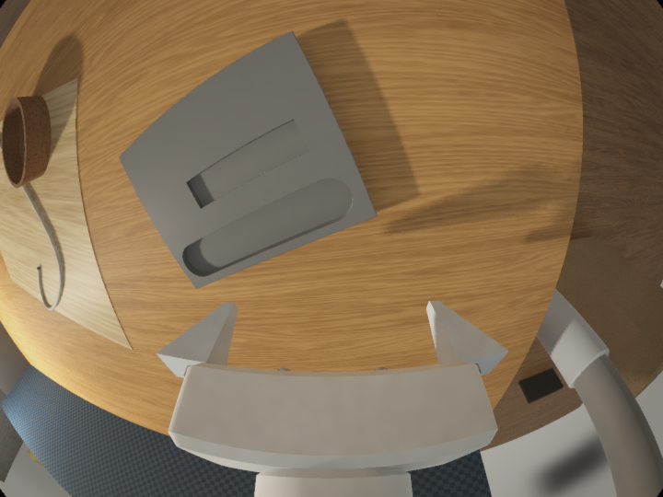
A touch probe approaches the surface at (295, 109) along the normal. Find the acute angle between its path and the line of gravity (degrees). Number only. 0
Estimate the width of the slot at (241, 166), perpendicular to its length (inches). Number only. 0.7
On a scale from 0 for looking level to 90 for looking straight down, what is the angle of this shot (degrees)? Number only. 63
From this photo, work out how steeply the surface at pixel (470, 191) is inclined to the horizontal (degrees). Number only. 0
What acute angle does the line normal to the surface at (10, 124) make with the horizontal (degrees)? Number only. 3
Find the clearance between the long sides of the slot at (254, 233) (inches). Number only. 1.0
